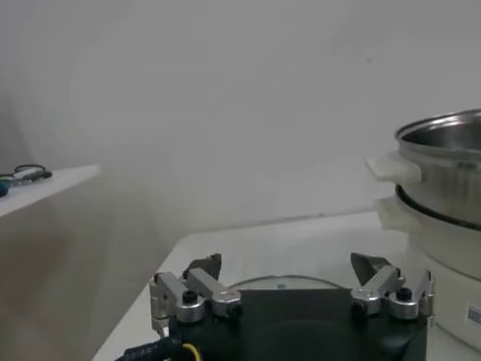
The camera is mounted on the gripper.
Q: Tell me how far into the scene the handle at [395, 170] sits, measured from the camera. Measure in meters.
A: Approximately 0.341 meters.
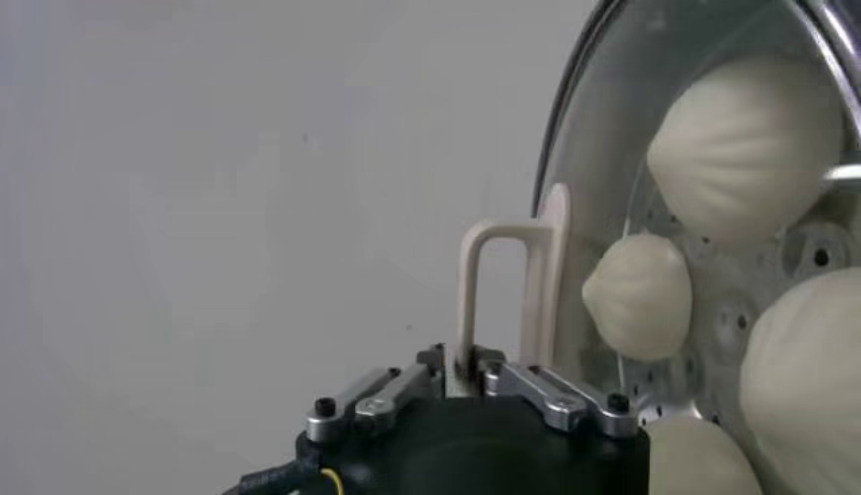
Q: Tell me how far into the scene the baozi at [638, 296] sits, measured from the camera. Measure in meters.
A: Approximately 0.248 meters.
